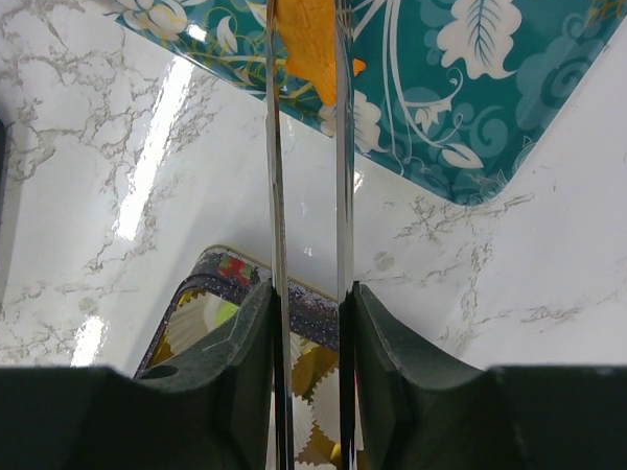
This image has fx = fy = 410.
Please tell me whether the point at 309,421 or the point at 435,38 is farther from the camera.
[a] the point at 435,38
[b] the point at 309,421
b

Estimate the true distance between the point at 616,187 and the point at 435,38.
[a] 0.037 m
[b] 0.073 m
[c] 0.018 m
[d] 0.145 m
d

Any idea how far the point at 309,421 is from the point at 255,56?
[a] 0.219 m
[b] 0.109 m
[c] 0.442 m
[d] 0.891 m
a

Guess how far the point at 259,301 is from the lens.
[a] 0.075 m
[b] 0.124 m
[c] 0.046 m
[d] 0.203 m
b

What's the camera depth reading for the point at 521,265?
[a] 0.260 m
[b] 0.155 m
a

